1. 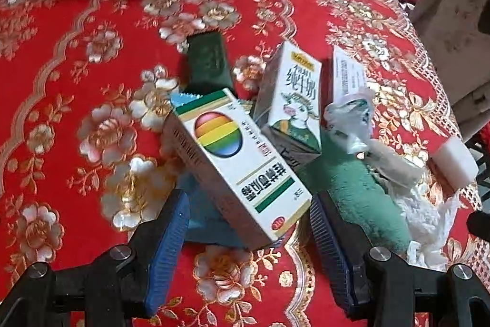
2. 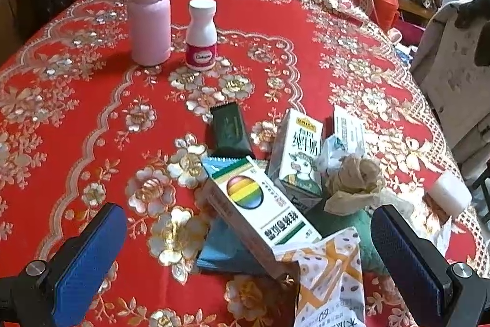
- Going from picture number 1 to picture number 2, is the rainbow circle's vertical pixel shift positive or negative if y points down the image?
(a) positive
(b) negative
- (a)
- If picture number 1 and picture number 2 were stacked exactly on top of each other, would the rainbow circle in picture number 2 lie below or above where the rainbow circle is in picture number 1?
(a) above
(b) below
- (b)
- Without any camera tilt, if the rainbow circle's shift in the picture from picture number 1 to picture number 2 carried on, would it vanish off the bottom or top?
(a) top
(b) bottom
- (b)
